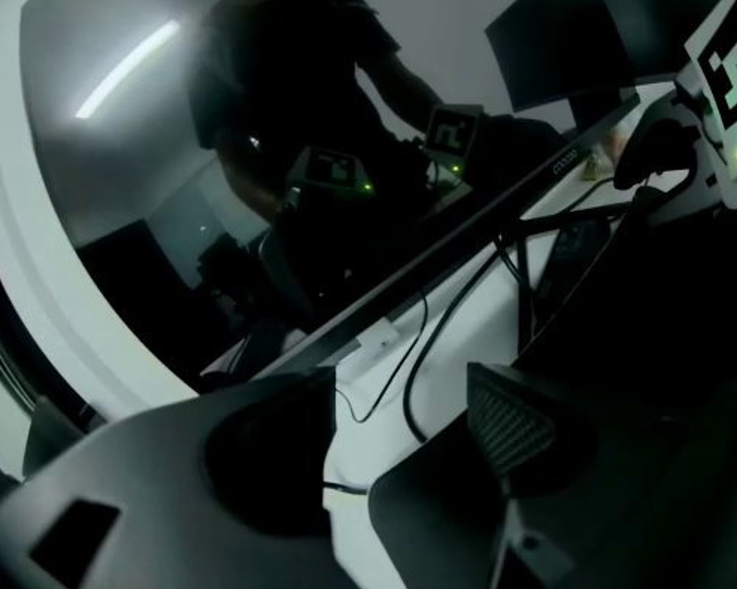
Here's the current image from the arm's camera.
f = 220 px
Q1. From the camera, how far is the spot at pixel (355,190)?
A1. 10.5 cm

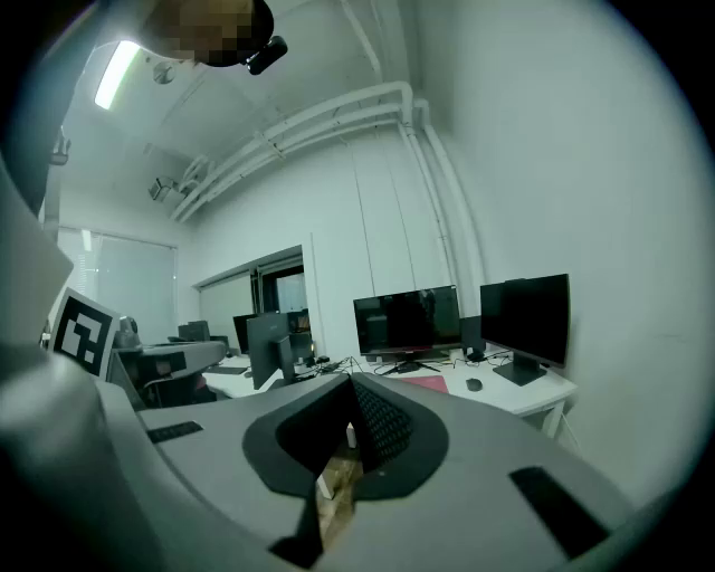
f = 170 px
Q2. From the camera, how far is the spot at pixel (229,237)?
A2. 178.9 cm

